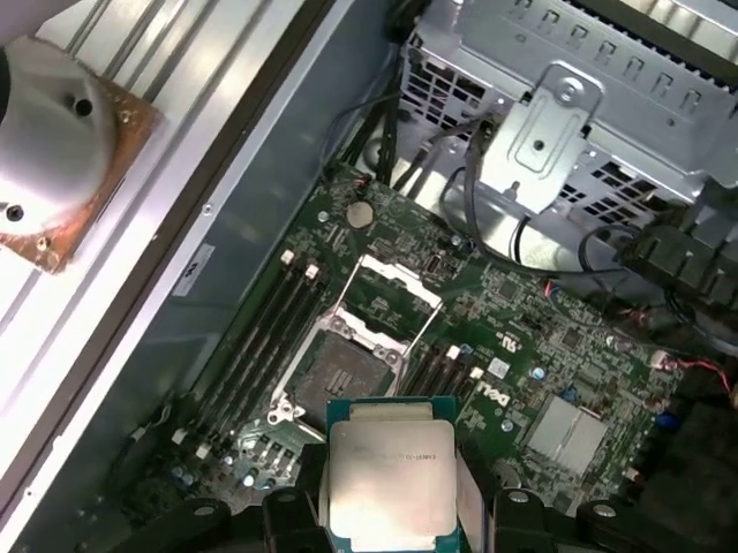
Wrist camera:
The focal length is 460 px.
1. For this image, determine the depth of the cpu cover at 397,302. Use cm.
about 33.9 cm
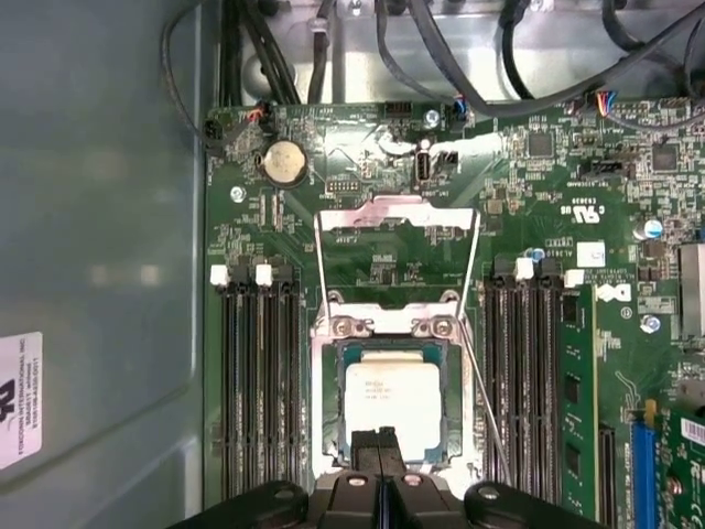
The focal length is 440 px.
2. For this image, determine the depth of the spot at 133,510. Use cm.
about 15.5 cm
